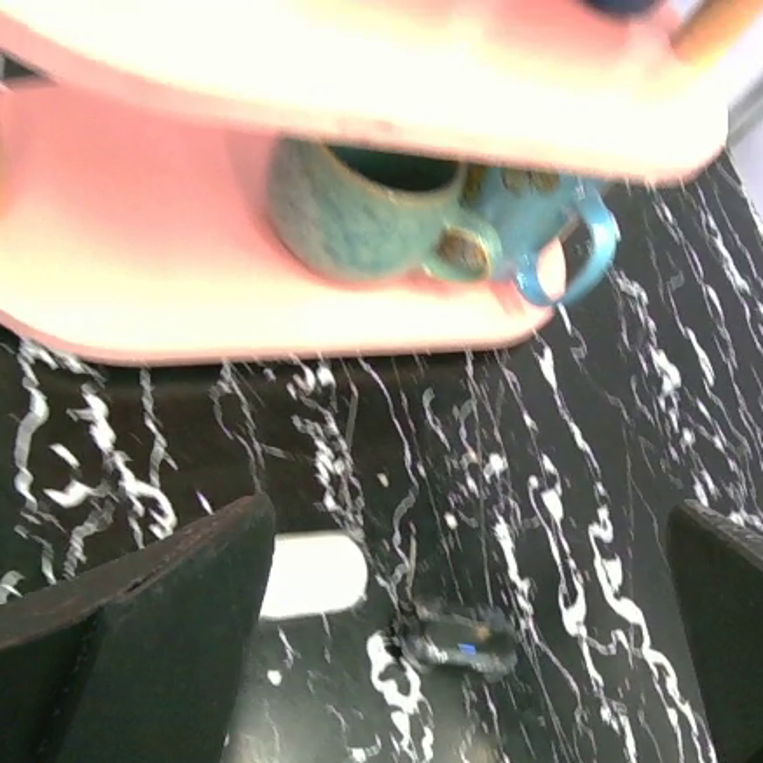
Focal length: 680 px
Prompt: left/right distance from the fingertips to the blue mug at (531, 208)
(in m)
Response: 0.032 to the right

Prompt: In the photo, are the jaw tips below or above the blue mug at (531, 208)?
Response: below

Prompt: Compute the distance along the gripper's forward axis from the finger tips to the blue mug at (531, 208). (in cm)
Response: 28.0

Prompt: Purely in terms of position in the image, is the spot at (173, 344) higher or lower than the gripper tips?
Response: higher

